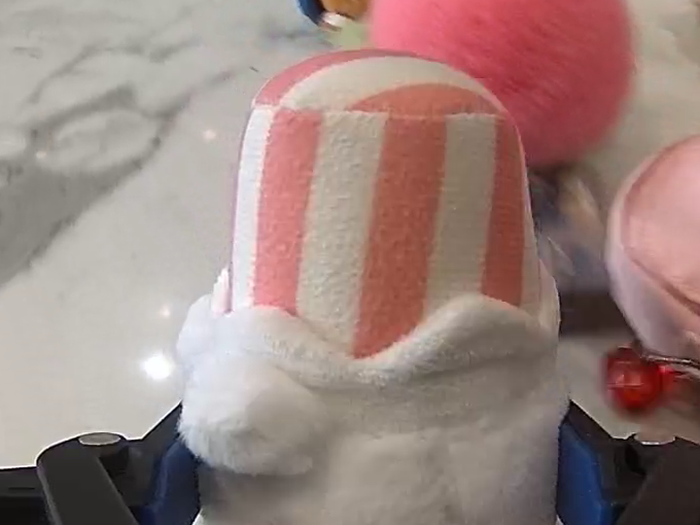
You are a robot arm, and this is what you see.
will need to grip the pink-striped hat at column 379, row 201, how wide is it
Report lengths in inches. 1.8 in
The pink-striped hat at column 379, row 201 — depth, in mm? 109 mm
